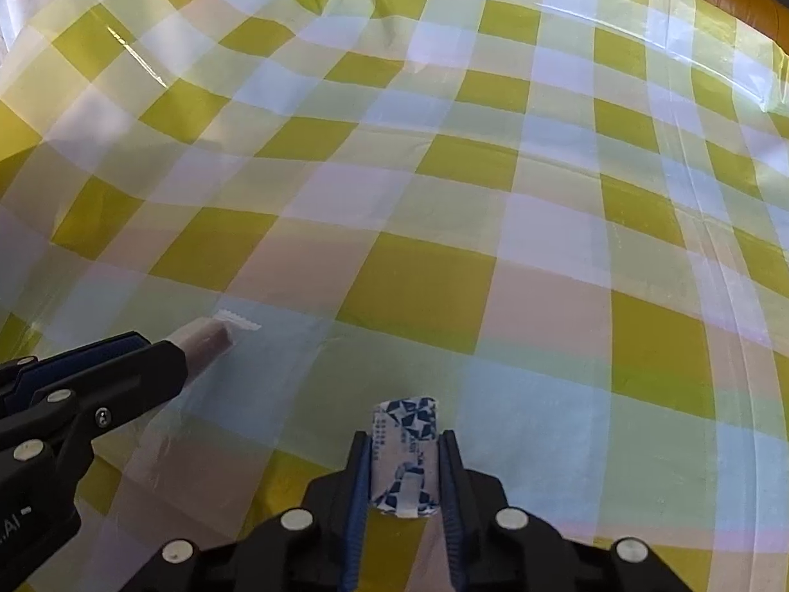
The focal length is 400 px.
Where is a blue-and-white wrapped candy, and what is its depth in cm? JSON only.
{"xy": [404, 447], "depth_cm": 11.5}
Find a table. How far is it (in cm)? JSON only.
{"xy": [537, 119], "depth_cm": 25.3}
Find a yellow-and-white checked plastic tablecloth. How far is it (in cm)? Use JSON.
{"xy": [421, 305], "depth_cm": 16.2}
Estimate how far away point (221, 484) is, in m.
0.12
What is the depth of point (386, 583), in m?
0.11
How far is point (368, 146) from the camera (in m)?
0.23
